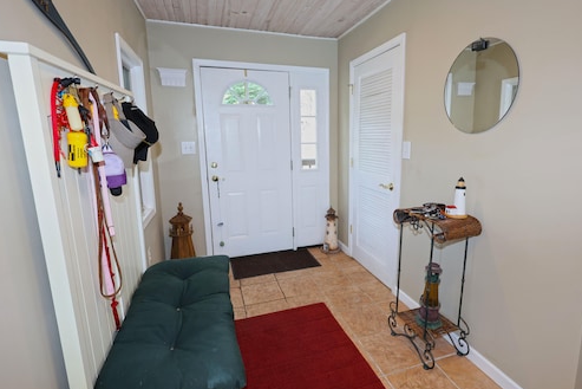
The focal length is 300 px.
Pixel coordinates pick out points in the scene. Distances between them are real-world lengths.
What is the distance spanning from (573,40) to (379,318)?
204 cm

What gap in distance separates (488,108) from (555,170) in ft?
1.63

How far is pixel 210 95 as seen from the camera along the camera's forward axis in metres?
3.13

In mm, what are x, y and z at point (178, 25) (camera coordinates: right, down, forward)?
(-1057, -1621, 2931)

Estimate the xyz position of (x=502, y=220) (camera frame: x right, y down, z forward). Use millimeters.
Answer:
(1147, 139, 1540)

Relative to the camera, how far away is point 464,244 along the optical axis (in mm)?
1813

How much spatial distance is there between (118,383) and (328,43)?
11.2 feet

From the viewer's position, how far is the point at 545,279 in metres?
1.35

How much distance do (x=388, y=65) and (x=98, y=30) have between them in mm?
2001

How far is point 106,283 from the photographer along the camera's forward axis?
115 centimetres

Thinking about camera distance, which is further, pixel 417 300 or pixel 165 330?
pixel 417 300

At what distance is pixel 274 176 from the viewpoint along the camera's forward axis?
347cm

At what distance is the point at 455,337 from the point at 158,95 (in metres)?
3.23

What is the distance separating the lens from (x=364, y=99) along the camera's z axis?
288cm

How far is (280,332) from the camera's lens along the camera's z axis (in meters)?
2.21

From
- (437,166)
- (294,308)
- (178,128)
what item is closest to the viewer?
(437,166)

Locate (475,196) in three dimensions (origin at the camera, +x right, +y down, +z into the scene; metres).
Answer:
(1.10, 0.01, 1.70)

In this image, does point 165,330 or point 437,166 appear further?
point 437,166

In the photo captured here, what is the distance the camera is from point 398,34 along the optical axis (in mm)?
2271

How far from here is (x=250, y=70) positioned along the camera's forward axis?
3171 mm

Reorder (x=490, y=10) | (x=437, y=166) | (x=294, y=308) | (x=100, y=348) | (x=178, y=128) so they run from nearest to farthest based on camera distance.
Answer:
(x=100, y=348) < (x=490, y=10) < (x=437, y=166) < (x=294, y=308) < (x=178, y=128)

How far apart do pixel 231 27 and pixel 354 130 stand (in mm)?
1610

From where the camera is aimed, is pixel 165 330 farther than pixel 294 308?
No
